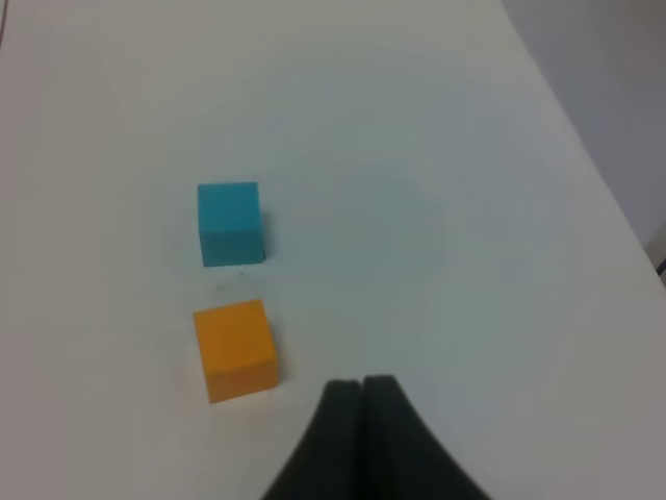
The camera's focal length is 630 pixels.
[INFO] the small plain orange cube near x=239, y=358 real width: 40mm.
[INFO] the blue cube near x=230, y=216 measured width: 39mm.
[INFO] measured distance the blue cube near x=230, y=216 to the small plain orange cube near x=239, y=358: 106mm.
